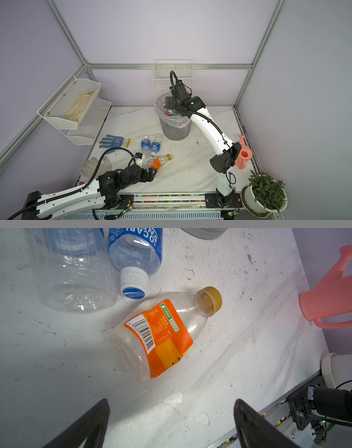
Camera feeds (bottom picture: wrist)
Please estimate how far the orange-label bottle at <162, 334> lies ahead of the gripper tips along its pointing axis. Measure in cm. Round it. 8
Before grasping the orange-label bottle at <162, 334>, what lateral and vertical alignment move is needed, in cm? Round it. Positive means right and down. [-1, -2]
